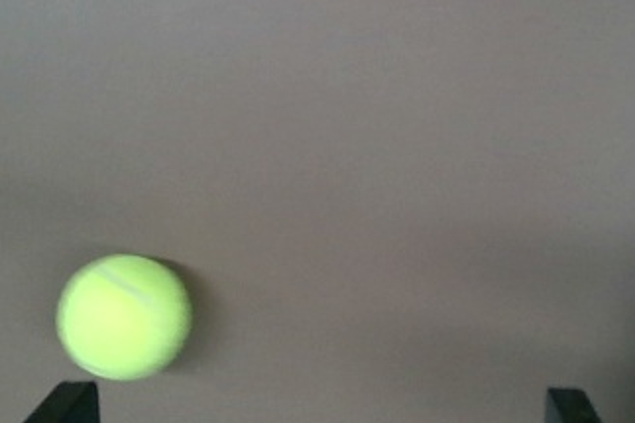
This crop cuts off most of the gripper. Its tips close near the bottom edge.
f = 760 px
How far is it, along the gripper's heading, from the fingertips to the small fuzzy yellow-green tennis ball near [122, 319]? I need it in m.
0.249

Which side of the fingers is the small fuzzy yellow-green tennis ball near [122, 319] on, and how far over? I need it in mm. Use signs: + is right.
-128

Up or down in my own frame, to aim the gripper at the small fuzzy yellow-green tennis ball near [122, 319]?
down

